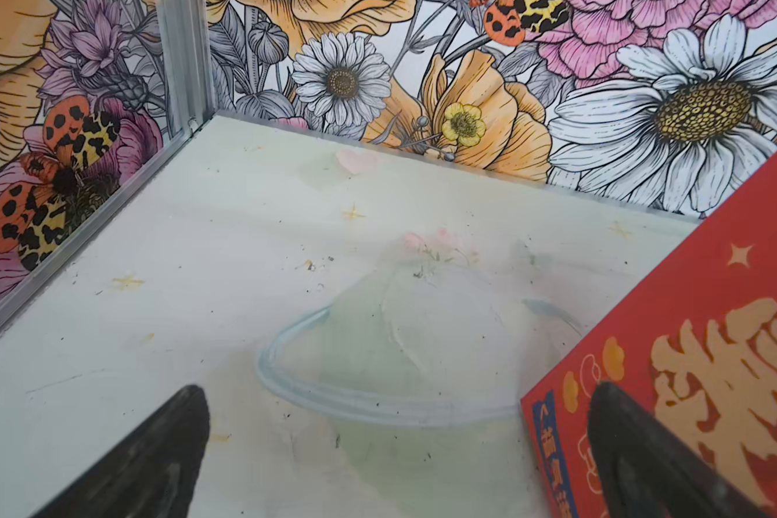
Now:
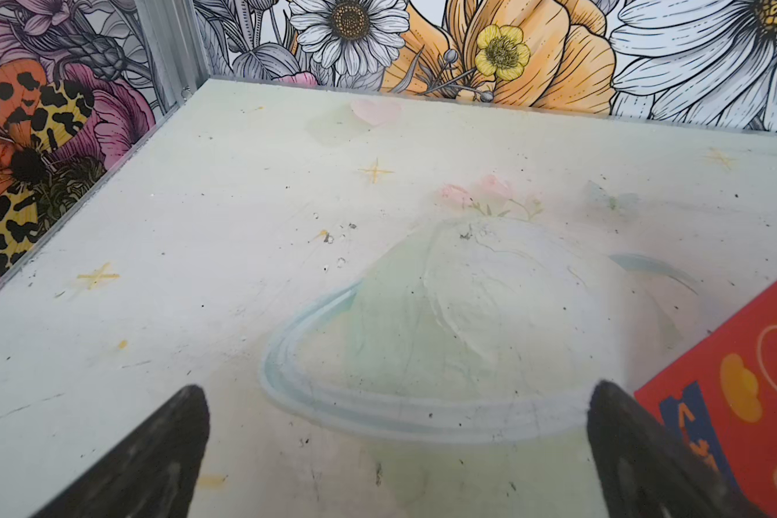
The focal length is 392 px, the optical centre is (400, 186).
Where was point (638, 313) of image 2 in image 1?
[536, 345]
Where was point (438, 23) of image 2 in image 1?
[414, 95]
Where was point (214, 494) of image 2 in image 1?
[221, 446]
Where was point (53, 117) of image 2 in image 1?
[88, 141]
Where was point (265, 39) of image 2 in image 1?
[268, 86]
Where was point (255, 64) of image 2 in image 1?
[256, 105]
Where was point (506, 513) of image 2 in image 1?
[422, 471]
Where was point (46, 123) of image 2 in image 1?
[83, 146]
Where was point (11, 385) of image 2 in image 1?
[66, 359]
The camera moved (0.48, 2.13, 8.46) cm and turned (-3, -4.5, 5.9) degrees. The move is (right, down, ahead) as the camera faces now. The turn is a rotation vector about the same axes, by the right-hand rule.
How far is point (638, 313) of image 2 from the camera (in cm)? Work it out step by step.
Match in image 1: (536, 345)
Lens distortion: small, but non-square pixels can throw off triangulation
Depth ≈ 24.1 cm
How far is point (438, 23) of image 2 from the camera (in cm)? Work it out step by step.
Match in image 1: (414, 95)
Lens distortion: small, but non-square pixels can throw off triangulation
Depth ≈ 41.5 cm
